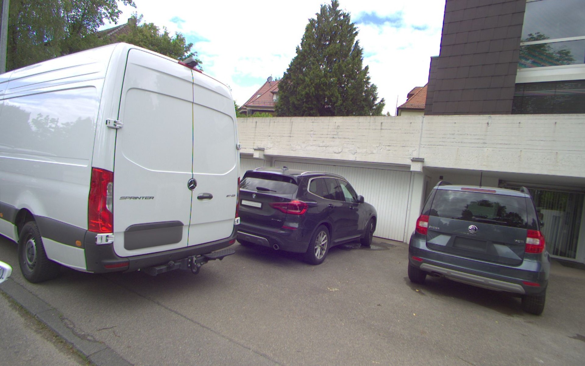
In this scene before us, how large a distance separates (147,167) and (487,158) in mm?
7588

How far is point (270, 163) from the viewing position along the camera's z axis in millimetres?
11351

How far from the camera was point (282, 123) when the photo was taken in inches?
411

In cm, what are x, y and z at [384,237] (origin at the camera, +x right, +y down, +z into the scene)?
(276, 136, 917)

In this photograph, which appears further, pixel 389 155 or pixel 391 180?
pixel 391 180

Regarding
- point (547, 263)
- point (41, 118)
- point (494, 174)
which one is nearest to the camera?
point (41, 118)

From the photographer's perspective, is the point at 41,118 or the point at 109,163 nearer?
the point at 109,163

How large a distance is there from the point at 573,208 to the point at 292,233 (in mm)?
9125

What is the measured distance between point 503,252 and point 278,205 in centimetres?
323

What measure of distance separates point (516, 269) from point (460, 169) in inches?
171

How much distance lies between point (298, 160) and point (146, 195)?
8047mm

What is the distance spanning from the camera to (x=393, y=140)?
8.51 m

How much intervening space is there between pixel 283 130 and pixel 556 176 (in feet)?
24.5

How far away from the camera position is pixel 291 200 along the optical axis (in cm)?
488

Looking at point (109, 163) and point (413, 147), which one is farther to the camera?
point (413, 147)

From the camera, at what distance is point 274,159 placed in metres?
11.4

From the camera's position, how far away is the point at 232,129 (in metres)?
4.06

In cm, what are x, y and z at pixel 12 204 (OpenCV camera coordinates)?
(-350, 16, 373)

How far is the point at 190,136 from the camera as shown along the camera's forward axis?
344cm

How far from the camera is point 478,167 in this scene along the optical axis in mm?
7456

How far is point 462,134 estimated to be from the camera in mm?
7628

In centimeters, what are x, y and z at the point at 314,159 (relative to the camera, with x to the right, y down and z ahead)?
(72, -103, 1033)

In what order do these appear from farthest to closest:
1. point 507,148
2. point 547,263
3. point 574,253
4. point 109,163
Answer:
point 574,253
point 507,148
point 547,263
point 109,163
